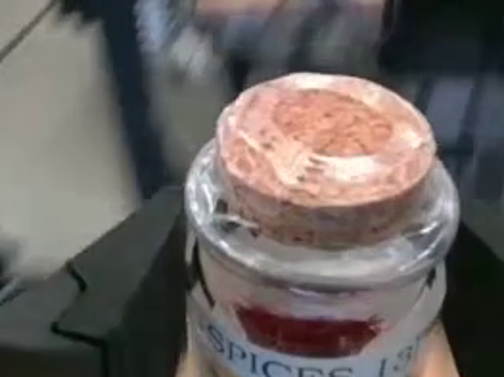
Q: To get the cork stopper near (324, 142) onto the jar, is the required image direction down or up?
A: down
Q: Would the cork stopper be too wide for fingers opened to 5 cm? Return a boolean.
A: false
